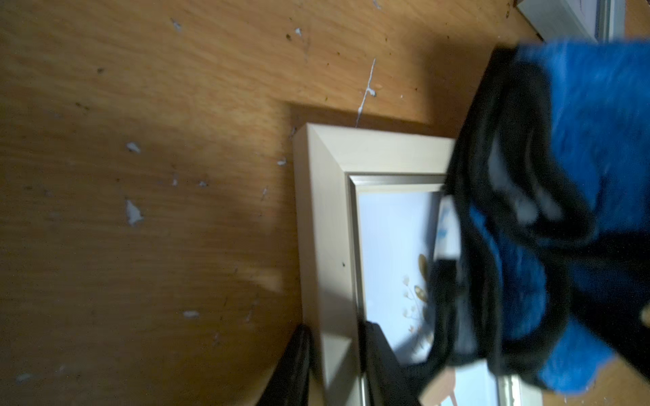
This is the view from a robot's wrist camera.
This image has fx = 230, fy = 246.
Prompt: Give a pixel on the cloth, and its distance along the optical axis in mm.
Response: (598, 140), 94mm

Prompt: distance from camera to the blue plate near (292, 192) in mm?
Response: I don't see the blue plate anywhere in the frame.

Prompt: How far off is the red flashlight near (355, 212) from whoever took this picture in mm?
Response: No red flashlight in view, so I can't say.

